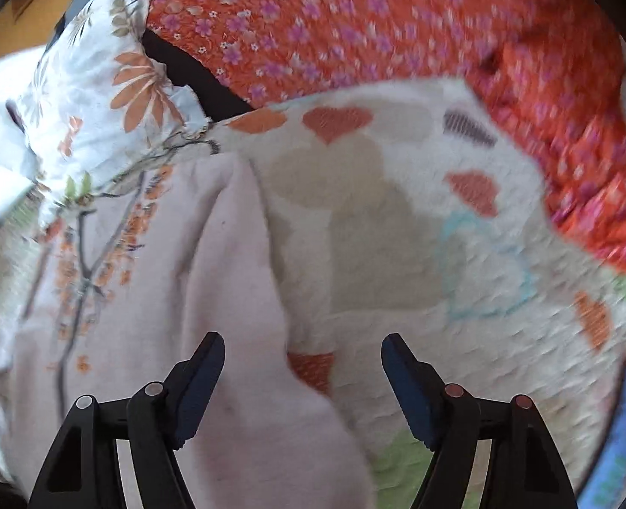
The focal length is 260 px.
How far away from the viewer does the spot at pixel 207,293 sit? Tell me briefly. -> It's about 184 millimetres away.
How much is the distance from the heart-patterned quilt at 392,228 to the spot at pixel 212,465? Tell me briefly. -> Close to 208 millimetres.
Okay, the heart-patterned quilt at 392,228 versus the spot at pixel 159,94: which one's closer to the camera? Tell me briefly. -> The heart-patterned quilt at 392,228 is the nearer one.
Tell me the distance from the viewpoint to the spot at pixel 212,465. Tell me briefly. -> 108 millimetres or so.
What's the distance from my viewpoint to the spot at pixel 384,95? Tell me briefly. -> The spot at pixel 384,95 sits about 334 millimetres away.
